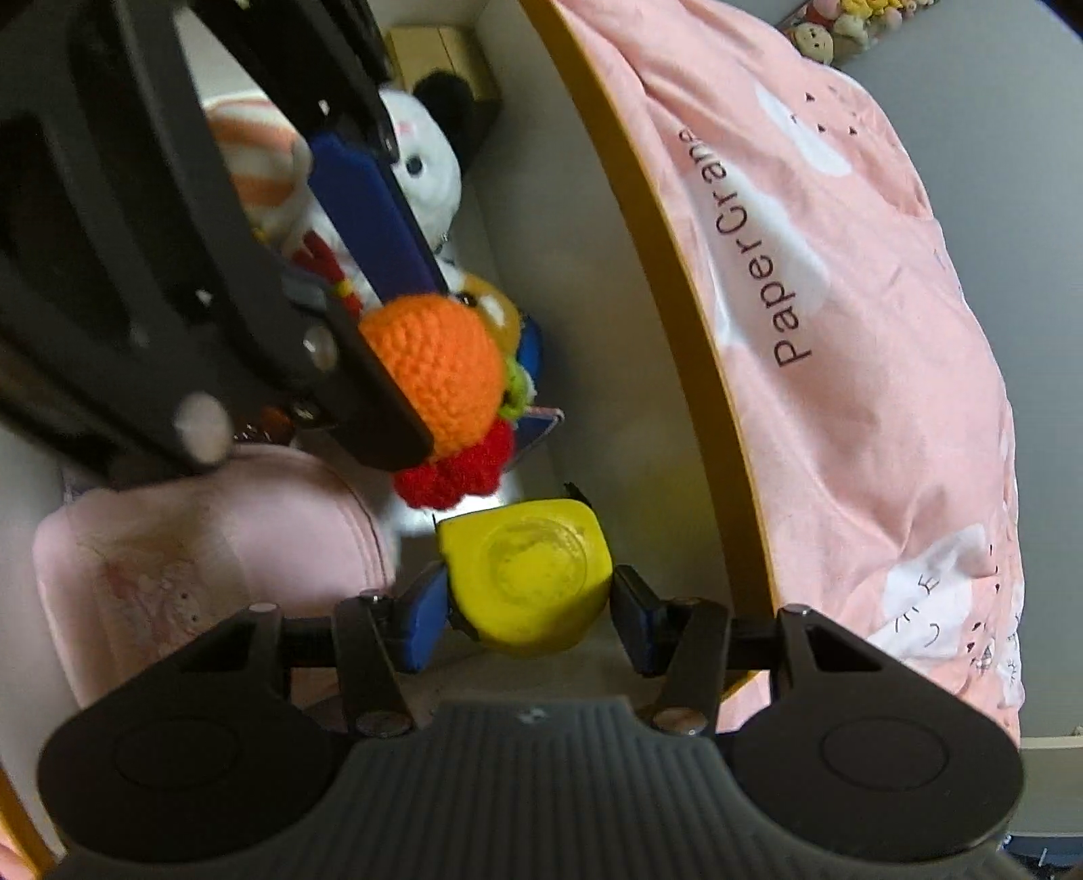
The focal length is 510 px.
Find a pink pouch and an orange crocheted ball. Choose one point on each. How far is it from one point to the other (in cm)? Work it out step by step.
Pink pouch: pixel (141, 569), depth: about 11.4 cm
Orange crocheted ball: pixel (434, 346), depth: about 10.9 cm
Gap across the image: about 10.9 cm
Depth gap = 11.4 - 10.9 = 0.5 cm
Straight-line distance = sqrt(gap across the image^2 + depth gap^2) = sqrt(10.9^2 + 0.5^2) = 10.9 cm
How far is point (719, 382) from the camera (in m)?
0.124
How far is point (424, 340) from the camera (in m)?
0.108
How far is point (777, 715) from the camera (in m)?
0.054
